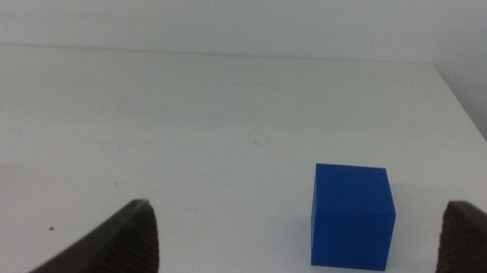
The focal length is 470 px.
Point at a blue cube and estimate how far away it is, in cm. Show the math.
Pixel: (352, 215)
Opposite edges: (349, 268), (357, 166)
Span in the image = √((357 − 349)² + (268 − 166)²) = 102 px
True span ≈ 6.8 cm
Distance = focal length × true span ÷ span in the image = 470 × 6.8 ÷ 102 = 31.3 cm
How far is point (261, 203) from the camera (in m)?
0.370
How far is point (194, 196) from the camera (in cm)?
37.4
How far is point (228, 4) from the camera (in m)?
0.619
